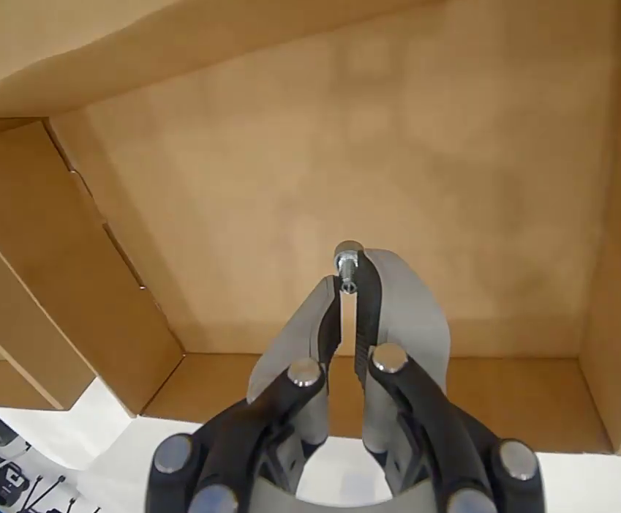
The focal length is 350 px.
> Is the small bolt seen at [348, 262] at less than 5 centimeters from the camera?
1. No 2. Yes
1
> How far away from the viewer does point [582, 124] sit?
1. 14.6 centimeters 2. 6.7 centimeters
1
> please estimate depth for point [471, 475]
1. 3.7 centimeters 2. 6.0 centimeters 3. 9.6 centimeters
2
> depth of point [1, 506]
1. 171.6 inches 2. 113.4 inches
2
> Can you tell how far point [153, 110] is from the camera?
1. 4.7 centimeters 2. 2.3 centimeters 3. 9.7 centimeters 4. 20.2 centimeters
4
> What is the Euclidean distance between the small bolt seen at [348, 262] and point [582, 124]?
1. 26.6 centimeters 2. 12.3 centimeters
2
